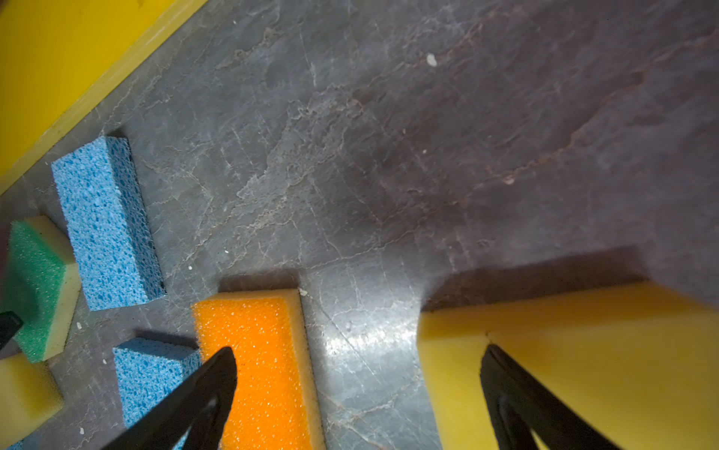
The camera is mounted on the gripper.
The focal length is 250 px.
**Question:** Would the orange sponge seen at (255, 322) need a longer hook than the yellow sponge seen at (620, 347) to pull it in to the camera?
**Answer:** yes

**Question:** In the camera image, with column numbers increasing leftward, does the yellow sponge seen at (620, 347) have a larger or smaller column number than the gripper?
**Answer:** smaller

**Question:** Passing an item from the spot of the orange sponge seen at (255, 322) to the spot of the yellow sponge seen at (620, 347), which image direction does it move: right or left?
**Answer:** right

